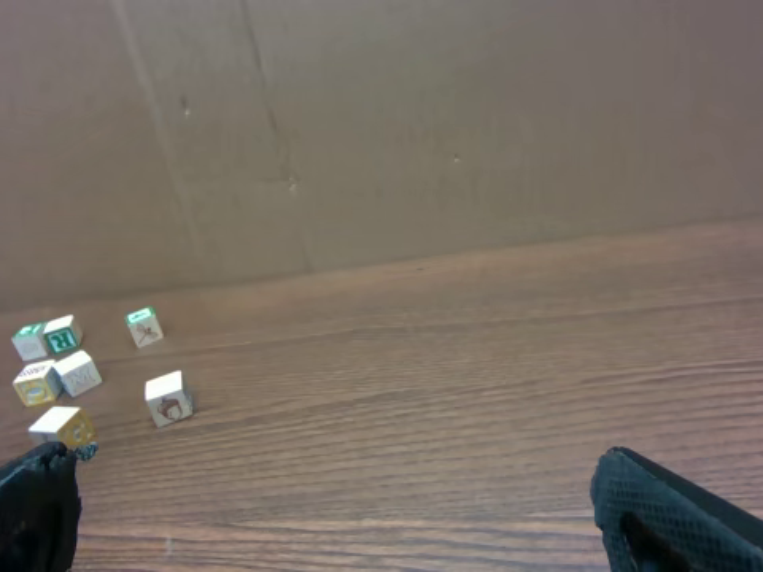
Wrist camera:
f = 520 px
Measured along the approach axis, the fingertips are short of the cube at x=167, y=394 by 10.6 in.
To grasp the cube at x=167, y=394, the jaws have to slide left.
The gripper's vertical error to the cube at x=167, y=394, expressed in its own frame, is 7.2 in down.
